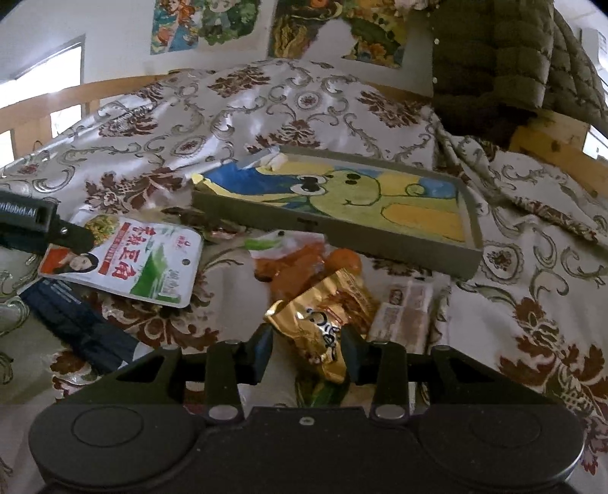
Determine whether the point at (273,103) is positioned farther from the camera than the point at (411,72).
Nope
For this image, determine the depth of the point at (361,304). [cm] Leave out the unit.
21.7
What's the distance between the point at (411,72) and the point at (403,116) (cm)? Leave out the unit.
53.6
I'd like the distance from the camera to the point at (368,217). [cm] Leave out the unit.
36.6
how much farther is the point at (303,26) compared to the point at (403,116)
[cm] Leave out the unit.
22.0
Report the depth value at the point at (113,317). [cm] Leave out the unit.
19.2
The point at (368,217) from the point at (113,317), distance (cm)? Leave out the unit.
31.5
